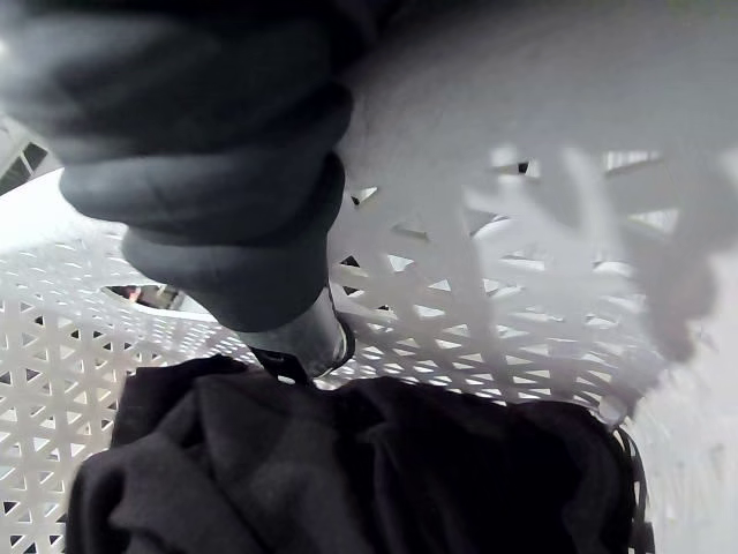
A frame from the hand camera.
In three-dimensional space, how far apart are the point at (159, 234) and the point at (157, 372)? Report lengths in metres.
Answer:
0.157 m.
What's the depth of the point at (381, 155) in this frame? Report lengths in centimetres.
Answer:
6.5 cm.
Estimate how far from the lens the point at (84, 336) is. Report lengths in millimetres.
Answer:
236 mm.
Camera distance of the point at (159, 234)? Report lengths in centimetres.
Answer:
6.5 cm.
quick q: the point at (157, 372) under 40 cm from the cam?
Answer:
Yes.
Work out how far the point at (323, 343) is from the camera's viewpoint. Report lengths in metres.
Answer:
0.109 m.
